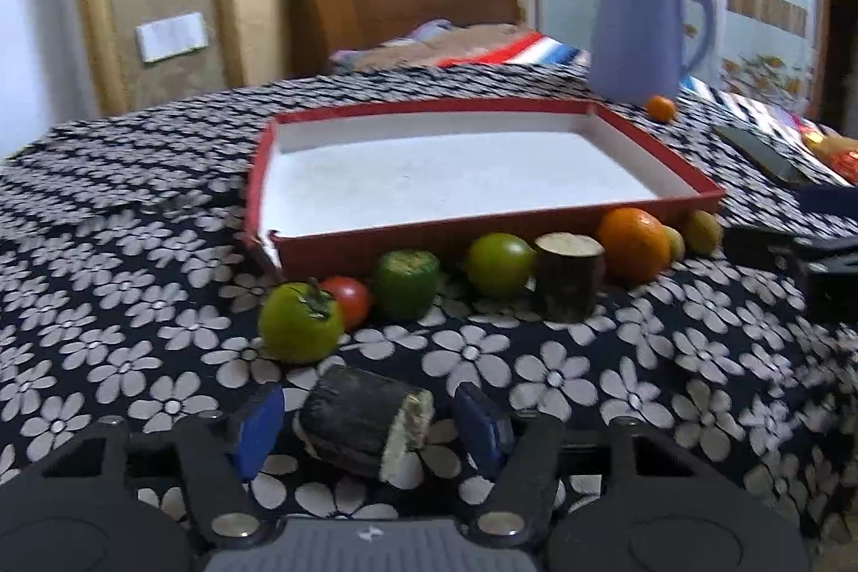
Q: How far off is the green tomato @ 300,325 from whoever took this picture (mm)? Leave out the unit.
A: 175
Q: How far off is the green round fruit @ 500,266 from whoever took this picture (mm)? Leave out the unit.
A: 210
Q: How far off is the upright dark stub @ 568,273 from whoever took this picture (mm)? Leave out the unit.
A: 191
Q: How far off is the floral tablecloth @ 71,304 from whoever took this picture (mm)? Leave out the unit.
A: 238
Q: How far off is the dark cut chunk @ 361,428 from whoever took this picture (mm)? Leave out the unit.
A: 133
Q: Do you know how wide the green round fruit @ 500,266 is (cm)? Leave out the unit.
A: 3.3
